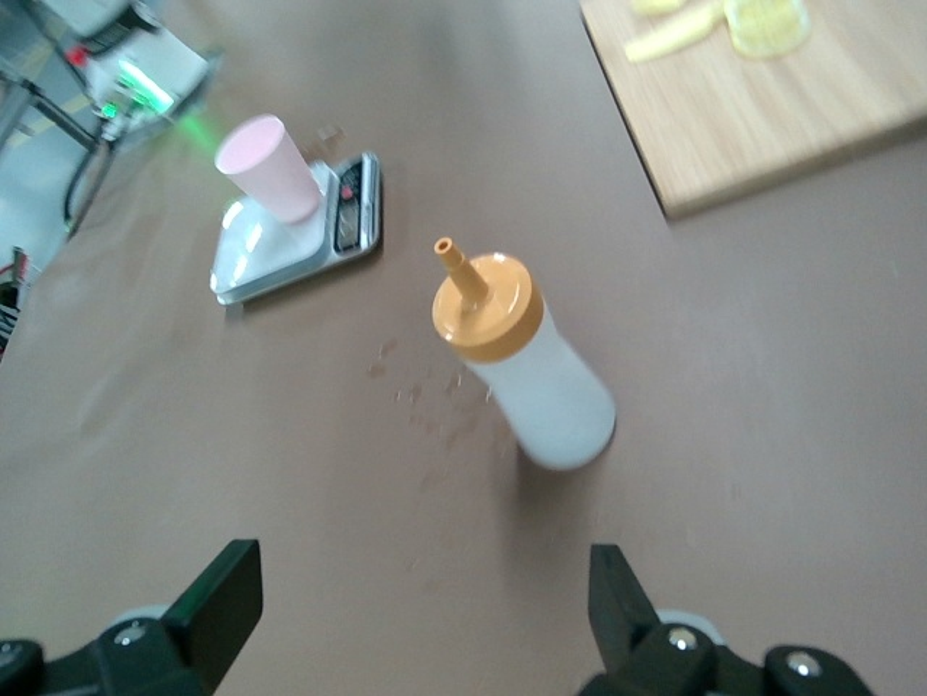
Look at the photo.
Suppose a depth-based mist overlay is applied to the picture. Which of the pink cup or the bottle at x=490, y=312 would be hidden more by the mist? The pink cup
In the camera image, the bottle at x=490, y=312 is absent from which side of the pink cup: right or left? Left
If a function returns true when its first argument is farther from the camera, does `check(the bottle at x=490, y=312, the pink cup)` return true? No
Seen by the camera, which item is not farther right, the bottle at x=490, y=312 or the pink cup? The pink cup
